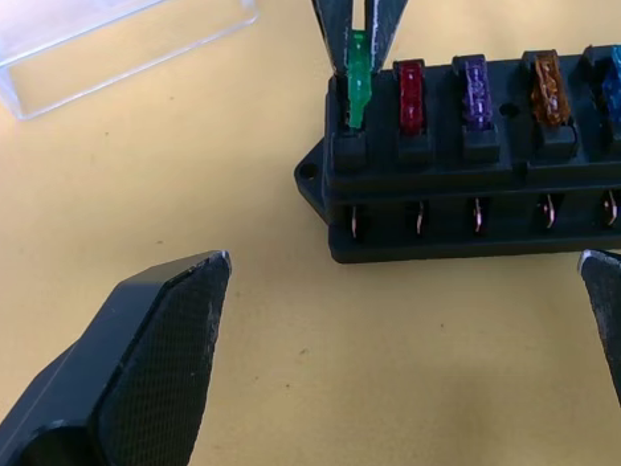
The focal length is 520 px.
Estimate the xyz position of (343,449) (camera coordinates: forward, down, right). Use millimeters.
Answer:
(117, 49, 8)

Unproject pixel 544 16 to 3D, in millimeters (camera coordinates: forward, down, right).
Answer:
(169, -74, 80)

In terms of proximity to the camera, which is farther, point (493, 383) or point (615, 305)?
point (493, 383)

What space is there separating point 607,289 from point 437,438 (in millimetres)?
50

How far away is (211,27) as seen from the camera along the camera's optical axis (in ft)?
0.633

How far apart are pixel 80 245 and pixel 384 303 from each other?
90 millimetres

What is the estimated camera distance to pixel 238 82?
7.01 inches

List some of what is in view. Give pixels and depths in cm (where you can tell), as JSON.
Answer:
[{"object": "green fuse", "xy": [356, 89], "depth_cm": 11.9}, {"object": "clear cover", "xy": [111, 17]}]

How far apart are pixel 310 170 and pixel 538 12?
0.323 ft

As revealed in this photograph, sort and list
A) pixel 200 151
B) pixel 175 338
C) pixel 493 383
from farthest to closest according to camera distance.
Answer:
pixel 200 151
pixel 493 383
pixel 175 338

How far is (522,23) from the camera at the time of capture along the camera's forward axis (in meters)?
0.169

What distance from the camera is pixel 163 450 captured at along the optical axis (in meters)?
0.072

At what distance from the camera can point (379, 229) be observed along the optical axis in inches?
5.31

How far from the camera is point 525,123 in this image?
0.122m

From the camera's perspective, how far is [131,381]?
0.064 meters

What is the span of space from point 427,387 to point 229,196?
7.8 centimetres

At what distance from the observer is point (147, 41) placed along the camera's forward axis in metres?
0.195

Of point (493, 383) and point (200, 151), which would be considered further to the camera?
point (200, 151)
